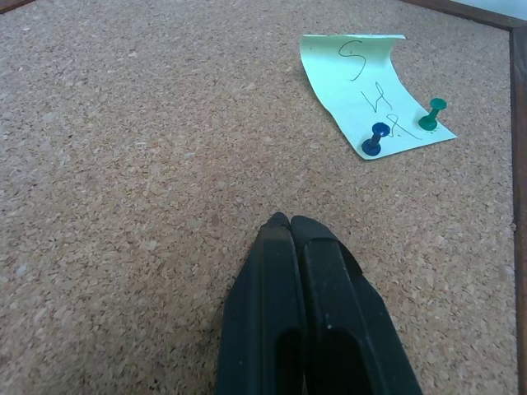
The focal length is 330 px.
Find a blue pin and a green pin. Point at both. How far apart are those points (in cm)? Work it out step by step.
Blue pin: at (378, 138), depth ≈ 12.8 cm
Green pin: at (431, 114), depth ≈ 14.0 cm
Offset in the image plane ≈ 3.1 cm
Depth offset = 14.0 - 12.8 = 1.2 cm
Total distance = √(offset in the image plane² + depth offset²) = √(3.1² + 1.2²) = 3.3 cm
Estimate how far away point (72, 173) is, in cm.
11.2
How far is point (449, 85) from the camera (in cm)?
17.1
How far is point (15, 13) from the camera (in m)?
0.171
